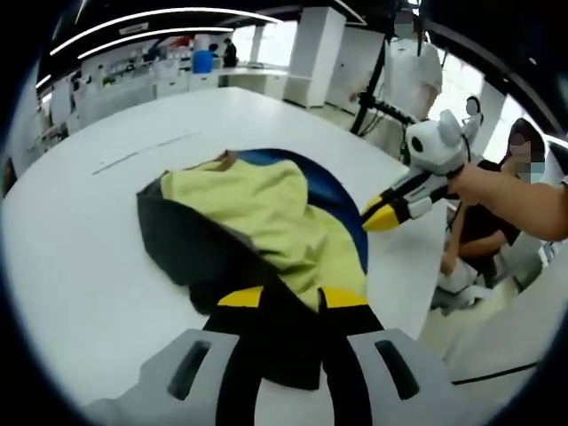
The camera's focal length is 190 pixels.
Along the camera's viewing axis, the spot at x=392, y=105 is 53.5 cm out.
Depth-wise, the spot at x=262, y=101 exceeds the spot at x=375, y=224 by 48.1 cm.
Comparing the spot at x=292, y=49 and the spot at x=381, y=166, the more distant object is the spot at x=292, y=49.
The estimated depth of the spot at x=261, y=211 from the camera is 19.1 cm.
